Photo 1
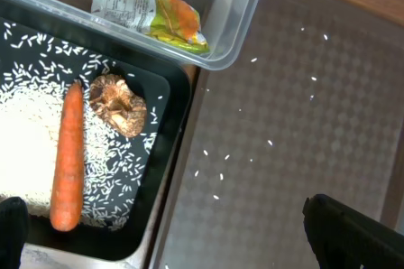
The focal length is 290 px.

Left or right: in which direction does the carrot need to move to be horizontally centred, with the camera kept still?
right

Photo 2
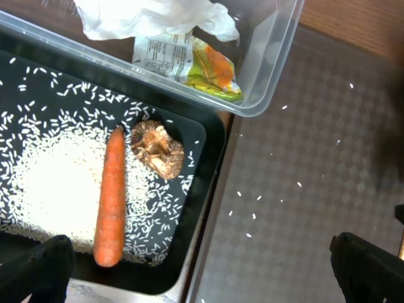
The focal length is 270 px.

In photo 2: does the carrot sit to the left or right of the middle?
left

